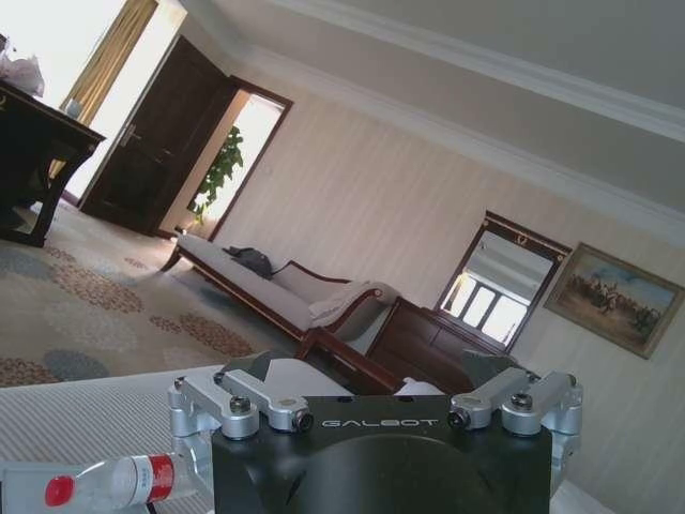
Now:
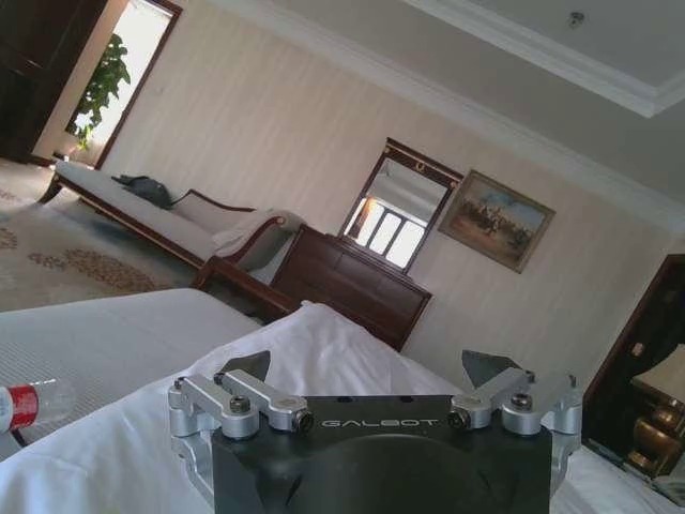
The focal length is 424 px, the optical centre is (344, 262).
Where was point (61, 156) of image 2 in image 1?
[180, 230]
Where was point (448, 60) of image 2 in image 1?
[552, 133]
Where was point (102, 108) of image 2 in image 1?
[218, 188]
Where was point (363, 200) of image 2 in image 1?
[460, 274]
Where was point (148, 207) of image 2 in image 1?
[252, 276]
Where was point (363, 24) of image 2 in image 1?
[461, 104]
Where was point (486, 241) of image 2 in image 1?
[602, 321]
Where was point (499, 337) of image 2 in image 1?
[624, 434]
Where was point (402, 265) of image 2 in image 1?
[504, 342]
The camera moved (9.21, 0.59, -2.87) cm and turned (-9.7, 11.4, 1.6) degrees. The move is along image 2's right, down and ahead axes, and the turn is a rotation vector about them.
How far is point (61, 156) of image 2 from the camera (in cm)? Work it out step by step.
Same point in image 1: (180, 230)
Lens distortion: small
Without the rotation = (180, 230) rotated by (9.7, -11.4, -1.6) degrees = (64, 155)
Parallax in x = 64 - 61 = 3 px, too small to triangulate
Estimated depth ~ 441.4 cm
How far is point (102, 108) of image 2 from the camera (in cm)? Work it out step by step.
Same point in image 1: (218, 188)
Lens distortion: small
Without the rotation = (218, 188) rotated by (9.7, -11.4, -1.6) degrees = (107, 106)
Parallax in x = 107 - 102 = 5 px, too small to triangulate
Estimated depth ~ 430.5 cm
